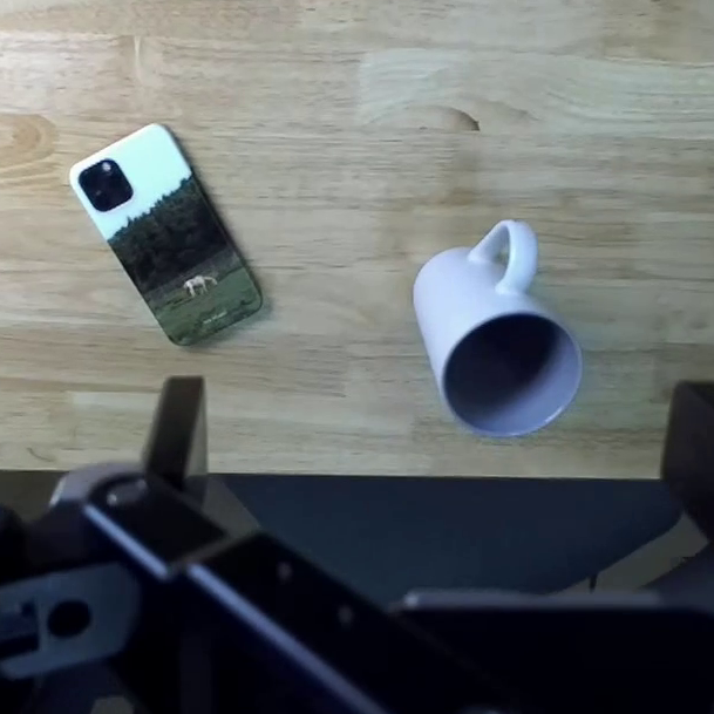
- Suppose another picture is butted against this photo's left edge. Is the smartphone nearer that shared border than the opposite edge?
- yes
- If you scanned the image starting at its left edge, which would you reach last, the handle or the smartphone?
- the handle
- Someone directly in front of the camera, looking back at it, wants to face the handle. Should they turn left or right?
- left
